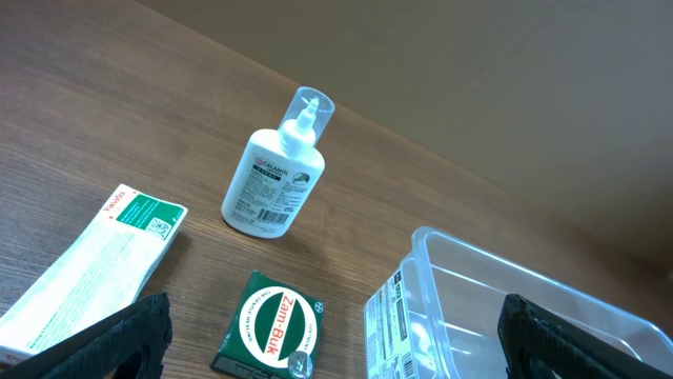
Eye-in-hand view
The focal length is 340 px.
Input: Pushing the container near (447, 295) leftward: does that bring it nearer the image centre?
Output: Yes
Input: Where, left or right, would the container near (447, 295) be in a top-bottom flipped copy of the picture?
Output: Right
